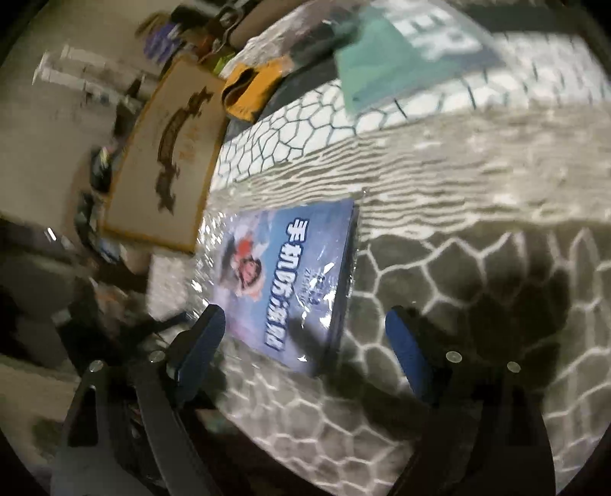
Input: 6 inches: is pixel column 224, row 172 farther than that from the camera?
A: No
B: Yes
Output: B
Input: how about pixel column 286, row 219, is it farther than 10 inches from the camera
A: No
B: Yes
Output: A
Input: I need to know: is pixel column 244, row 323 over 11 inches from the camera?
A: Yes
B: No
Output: B
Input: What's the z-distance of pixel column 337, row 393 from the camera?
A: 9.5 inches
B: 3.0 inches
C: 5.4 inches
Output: C
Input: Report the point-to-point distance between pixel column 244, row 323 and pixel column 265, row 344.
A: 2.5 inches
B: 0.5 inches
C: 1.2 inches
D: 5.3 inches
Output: C
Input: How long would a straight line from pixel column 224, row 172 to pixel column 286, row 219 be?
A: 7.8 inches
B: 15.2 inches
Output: A
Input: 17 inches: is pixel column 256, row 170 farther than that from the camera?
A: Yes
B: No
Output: B
